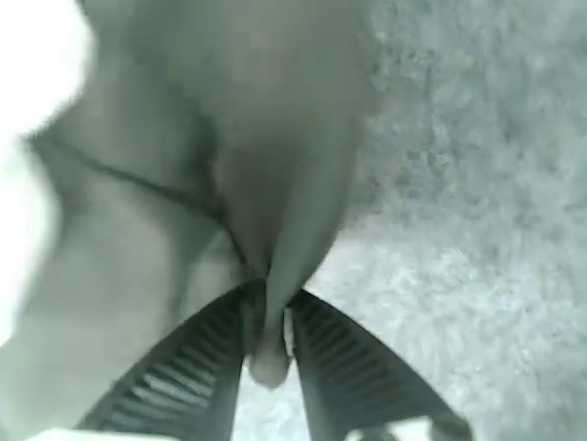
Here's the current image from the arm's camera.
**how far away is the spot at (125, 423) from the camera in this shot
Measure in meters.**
0.081 meters

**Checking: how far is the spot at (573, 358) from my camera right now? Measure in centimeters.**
14.6 centimeters

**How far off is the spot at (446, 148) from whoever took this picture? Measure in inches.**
5.1 inches

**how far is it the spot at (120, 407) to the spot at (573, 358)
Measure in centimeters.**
13.3 centimeters

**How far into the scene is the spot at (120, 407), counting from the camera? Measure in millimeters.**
85 millimeters

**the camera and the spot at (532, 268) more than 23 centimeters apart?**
no

